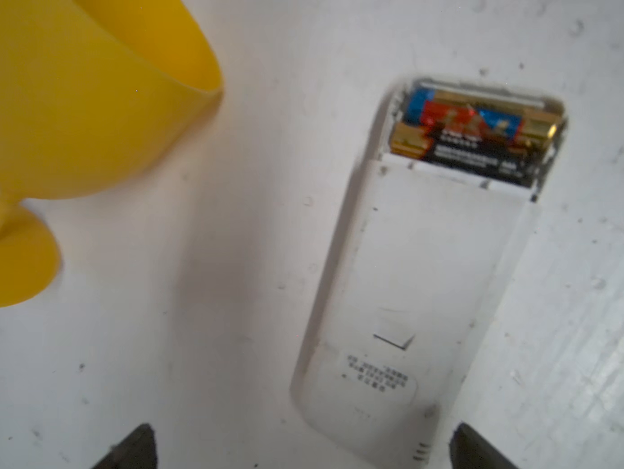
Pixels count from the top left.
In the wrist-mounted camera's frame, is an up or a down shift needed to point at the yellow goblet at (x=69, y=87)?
Up.
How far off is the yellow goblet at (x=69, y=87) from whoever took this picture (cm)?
9.1 cm.
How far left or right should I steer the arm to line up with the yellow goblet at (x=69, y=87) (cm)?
Left 6.8 cm.
